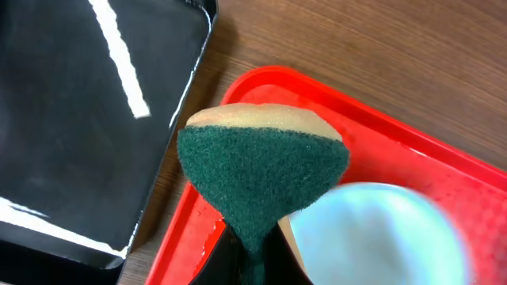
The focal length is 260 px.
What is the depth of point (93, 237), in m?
0.233
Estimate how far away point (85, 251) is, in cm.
23.3
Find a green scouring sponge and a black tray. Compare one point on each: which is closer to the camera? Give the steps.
Green scouring sponge: at (263, 153), depth ≈ 7.1 cm
Black tray: at (85, 138), depth ≈ 22.6 cm
Depths: 7.1 < 22.6
Closer to the camera: green scouring sponge
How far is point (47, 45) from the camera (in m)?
0.216
